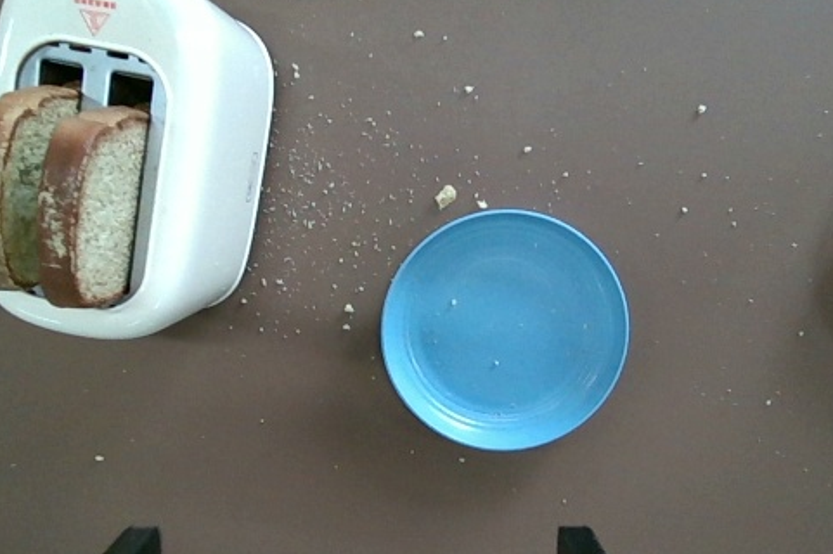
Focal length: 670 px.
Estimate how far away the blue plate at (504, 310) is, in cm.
53.4
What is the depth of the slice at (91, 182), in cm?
34.9
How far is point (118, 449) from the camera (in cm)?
58.8
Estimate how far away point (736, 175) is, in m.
0.53
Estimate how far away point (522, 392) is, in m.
0.56
